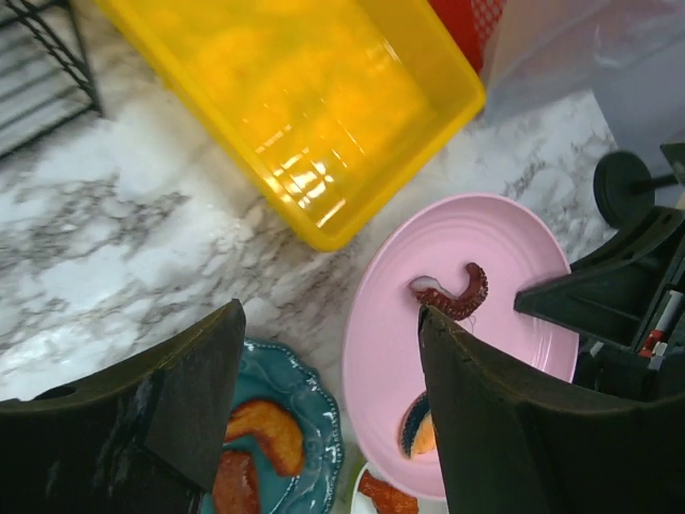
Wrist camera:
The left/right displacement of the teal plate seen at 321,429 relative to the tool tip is 15 millimetres to the left.
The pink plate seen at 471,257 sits 174 millimetres from the gripper's fingertips.
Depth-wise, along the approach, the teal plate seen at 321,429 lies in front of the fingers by 41 millimetres.
